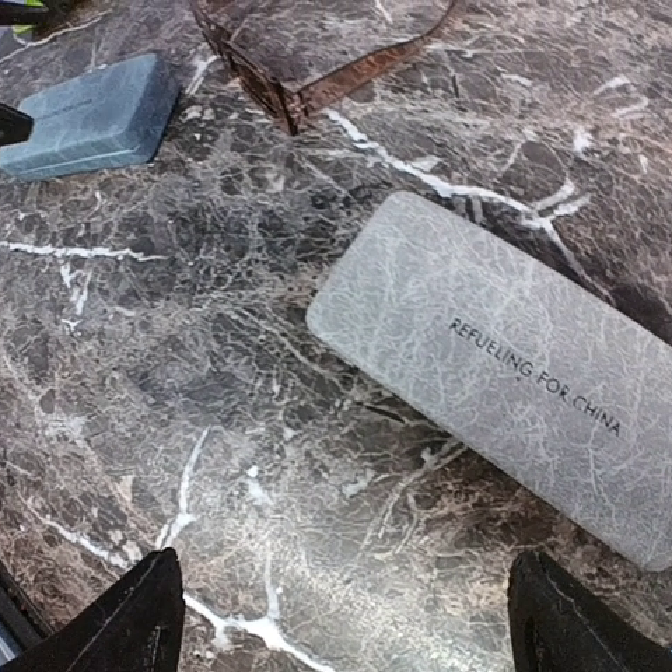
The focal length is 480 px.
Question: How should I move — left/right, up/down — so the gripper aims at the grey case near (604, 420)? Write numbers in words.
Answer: right by eighty-two millimetres / up by four millimetres

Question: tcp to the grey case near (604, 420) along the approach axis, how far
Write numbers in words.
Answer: fifty millimetres

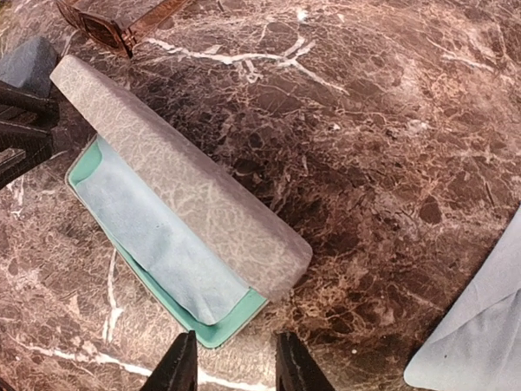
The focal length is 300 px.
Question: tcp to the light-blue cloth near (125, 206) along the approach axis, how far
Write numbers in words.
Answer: one hundred seven millimetres

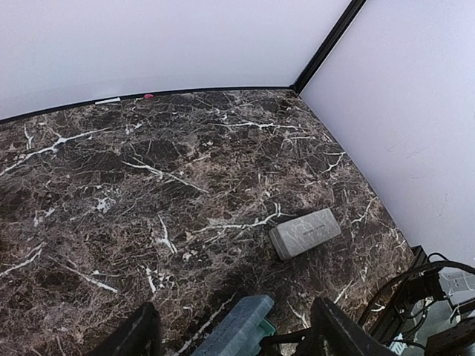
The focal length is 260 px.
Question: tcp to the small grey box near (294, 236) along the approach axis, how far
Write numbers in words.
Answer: three hundred four millimetres

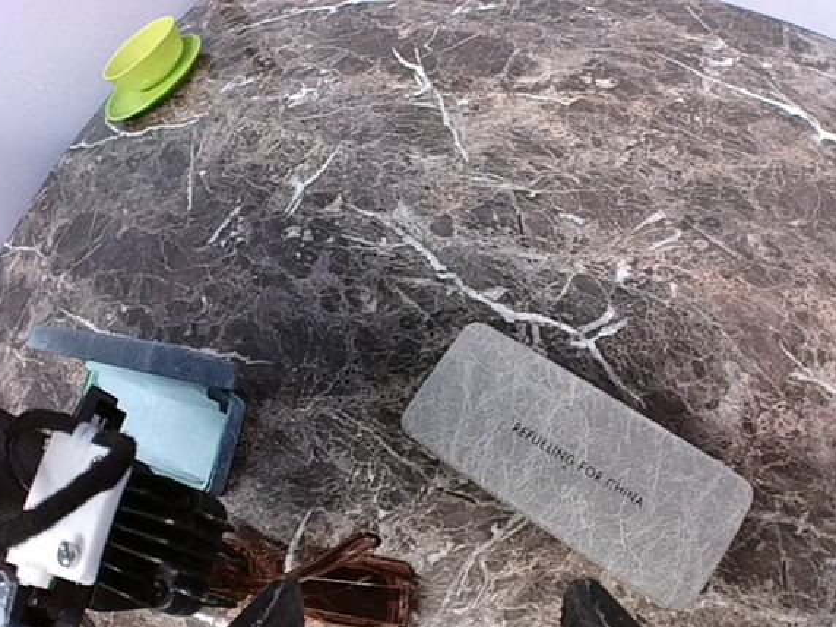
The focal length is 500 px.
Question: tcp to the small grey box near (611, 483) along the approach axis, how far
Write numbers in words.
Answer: ninety-four millimetres

